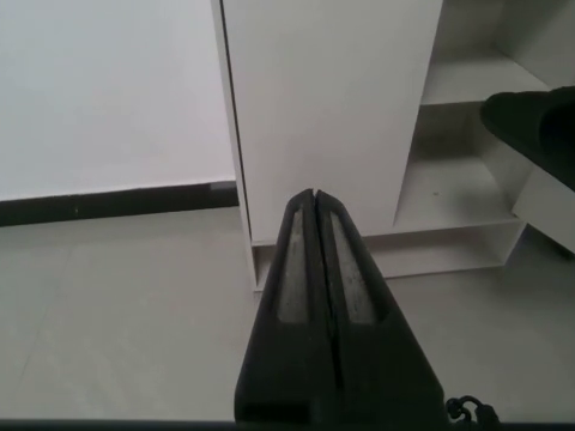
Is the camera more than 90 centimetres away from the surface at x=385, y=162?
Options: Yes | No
No
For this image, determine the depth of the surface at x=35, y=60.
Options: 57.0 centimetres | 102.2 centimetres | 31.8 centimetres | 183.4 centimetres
57.0 centimetres
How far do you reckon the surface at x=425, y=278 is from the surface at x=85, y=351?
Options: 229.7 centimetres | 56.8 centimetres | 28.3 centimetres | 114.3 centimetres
56.8 centimetres
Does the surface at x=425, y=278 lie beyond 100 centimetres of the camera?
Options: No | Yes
No
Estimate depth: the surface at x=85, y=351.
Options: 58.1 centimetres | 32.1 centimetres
58.1 centimetres
